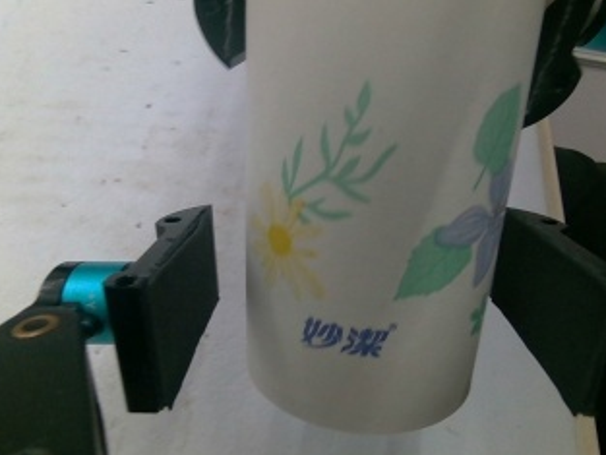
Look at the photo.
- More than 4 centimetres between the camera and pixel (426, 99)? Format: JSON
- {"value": true}
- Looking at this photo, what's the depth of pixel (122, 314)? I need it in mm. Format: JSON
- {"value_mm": 70}
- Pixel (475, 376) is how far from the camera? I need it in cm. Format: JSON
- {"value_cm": 16}
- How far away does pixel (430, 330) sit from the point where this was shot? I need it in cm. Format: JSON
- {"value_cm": 7}
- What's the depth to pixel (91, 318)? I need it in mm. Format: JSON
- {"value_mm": 73}
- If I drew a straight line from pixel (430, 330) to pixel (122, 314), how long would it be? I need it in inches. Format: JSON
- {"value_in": 2}
